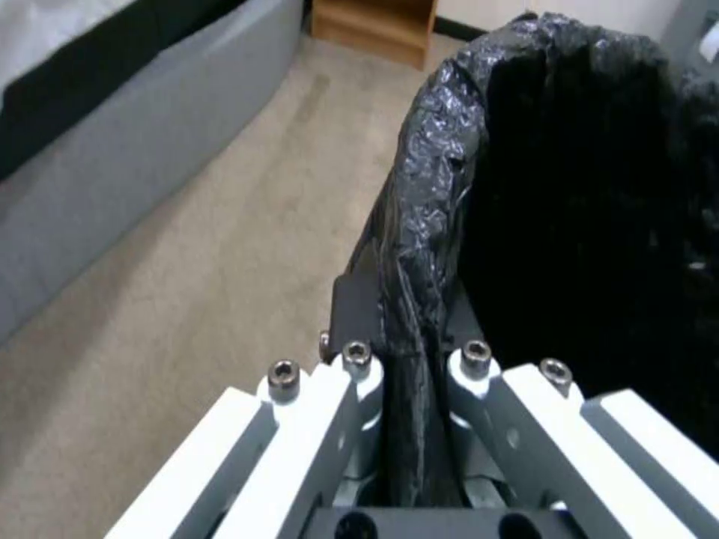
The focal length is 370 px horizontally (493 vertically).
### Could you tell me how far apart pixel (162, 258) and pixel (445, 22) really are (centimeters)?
127.3

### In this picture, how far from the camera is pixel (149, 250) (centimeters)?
62.8

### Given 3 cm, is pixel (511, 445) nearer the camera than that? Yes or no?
No

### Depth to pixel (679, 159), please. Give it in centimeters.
16.6

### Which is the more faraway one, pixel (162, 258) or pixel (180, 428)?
pixel (162, 258)

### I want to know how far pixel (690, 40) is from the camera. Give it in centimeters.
116.5

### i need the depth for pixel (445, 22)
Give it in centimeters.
143.9

